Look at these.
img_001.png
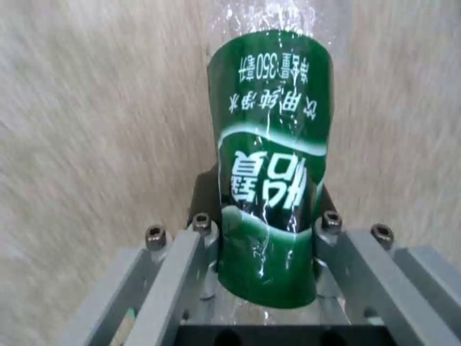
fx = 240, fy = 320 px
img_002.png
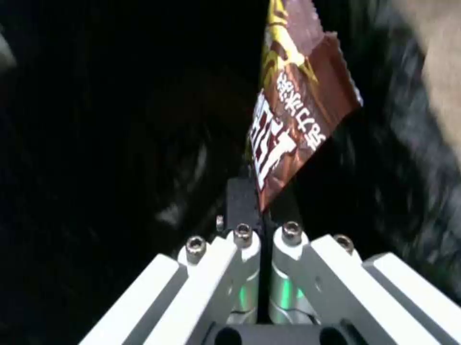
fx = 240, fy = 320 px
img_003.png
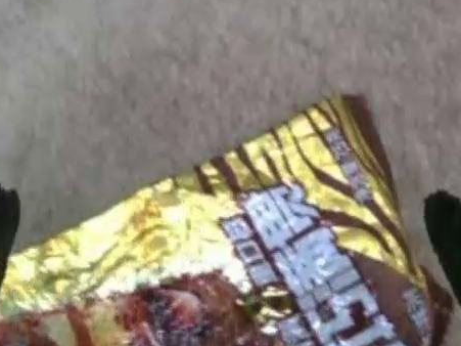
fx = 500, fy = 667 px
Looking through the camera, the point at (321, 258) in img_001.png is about 94 millimetres away.
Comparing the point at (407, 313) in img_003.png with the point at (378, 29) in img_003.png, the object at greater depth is the point at (378, 29) in img_003.png.
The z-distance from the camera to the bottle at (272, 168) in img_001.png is 90 millimetres.
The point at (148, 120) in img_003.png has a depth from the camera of 165 millimetres.
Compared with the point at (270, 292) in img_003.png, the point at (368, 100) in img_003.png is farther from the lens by 39 millimetres.
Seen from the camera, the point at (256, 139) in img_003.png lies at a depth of 158 millimetres.
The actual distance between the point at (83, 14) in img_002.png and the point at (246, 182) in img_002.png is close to 143 millimetres.
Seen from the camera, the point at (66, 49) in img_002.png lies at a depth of 159 millimetres.
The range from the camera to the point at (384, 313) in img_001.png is 62 millimetres.
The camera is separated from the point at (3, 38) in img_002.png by 122 millimetres.
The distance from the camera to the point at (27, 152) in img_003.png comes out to 159 millimetres.
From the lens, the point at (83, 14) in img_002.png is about 157 millimetres away.
